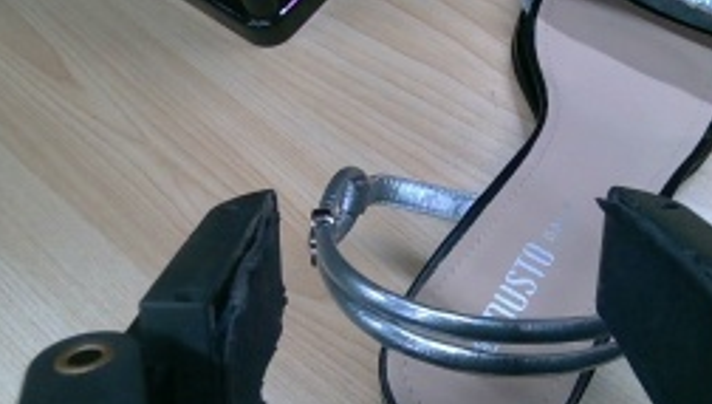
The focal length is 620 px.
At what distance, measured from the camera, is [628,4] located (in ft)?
0.769

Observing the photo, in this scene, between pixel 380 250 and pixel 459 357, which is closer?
pixel 459 357

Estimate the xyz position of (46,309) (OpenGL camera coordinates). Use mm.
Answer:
(-114, -40, -235)

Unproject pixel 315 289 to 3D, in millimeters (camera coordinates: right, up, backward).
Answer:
(-14, -31, -223)

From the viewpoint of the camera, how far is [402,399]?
154 mm

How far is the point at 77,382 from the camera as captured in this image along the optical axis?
0.206ft

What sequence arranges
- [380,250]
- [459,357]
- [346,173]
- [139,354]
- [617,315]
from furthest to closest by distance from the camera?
[380,250] > [346,173] > [459,357] > [617,315] > [139,354]

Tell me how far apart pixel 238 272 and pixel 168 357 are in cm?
1.5

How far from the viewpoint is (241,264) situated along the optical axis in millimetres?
83

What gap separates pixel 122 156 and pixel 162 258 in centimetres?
4.9

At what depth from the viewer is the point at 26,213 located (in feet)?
0.826

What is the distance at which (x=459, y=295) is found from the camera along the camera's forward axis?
0.545 feet

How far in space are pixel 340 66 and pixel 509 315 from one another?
139 mm

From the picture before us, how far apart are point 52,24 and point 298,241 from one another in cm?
16.3

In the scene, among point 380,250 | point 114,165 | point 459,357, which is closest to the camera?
point 459,357

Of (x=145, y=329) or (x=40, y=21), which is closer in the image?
(x=145, y=329)

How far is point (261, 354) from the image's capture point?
0.285ft

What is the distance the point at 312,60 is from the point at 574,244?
0.140m

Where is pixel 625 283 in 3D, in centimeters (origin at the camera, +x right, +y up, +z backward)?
(4.1, -1.2, -9.1)

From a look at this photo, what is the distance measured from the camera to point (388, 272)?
222mm

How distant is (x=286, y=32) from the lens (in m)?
0.264

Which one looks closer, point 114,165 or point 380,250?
point 380,250

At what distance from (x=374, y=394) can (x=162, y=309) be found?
0.149 meters
